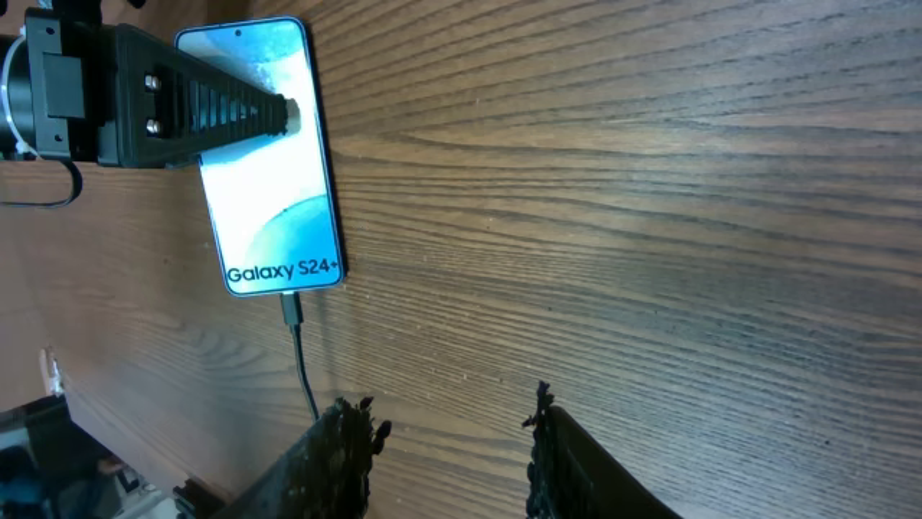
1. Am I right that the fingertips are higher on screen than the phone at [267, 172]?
no
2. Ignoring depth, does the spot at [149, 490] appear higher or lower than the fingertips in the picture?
lower
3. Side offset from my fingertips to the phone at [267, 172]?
11.7 centimeters left
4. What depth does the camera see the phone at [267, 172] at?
28.4 centimeters
